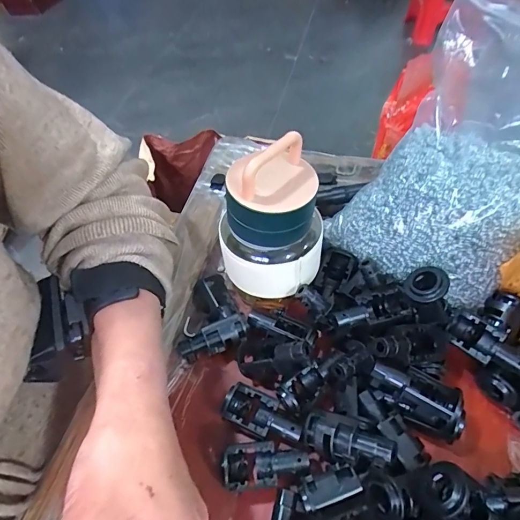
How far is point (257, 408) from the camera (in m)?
0.25
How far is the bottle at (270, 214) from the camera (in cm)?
27.2
